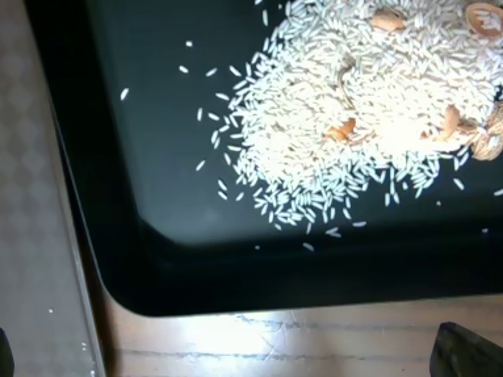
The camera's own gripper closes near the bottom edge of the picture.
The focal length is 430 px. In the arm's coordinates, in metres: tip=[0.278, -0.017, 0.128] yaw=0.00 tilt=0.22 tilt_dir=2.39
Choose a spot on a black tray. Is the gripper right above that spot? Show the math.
Black tray: pixel (166, 170)
Where the gripper would land: (255, 200)
Error right in the picture ~ -0.049 m
Error up in the picture ~ 0.015 m
Picture right, in the arm's axes = (cos(yaw), sin(yaw)) = (cos(0.00), sin(0.00)) = (1.000, 0.000)
Picture up, in the arm's axes = (-sin(yaw), cos(yaw)) = (0.000, 1.000)
Move = error right * picture right + error up * picture up = -0.049 * (1.000, 0.000) + 0.015 * (0.000, 1.000) = (-0.049, 0.015) m
Target = tip + move = (0.278, -0.017) + (-0.049, 0.015) = (0.229, -0.002) m
Distance to move = sqrt((-0.049)**2 + 0.015**2) = 0.051 m
Lined up (within 0.02 m)? 0.051 >= 0.02, so no
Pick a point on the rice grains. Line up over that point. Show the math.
Rice grains: pixel (388, 92)
Where the gripper would land: (255, 200)
Error right in the picture ~ 0.060 m
Error up in the picture ~ 0.056 m
Picture right, in the arm's axes = (cos(yaw), sin(yaw)) = (cos(0.00), sin(0.00)) = (1.000, 0.000)
Picture up, in the arm's axes = (-sin(yaw), cos(yaw)) = (0.000, 1.000)
Move = error right * picture right + error up * picture up = 0.060 * (1.000, 0.000) + 0.056 * (0.000, 1.000) = (0.060, 0.056) m
Target = tip + move = (0.278, -0.017) + (0.060, 0.056) = (0.338, 0.039) m
Distance to move = sqrt(0.060**2 + 0.056**2) = 0.082 m
Lined up before moving (within 0.02 m)? 0.082 >= 0.02, so no
